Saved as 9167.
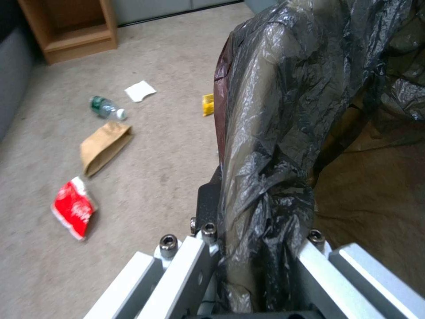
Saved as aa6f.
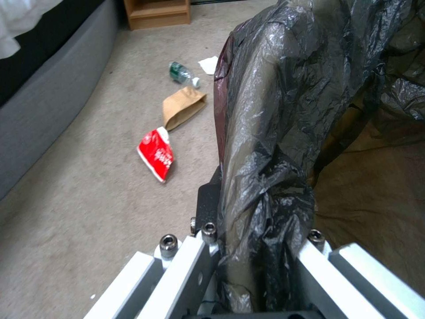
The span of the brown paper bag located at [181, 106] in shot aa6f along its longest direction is 175 mm.
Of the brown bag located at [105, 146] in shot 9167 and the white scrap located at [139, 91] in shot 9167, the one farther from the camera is the white scrap.
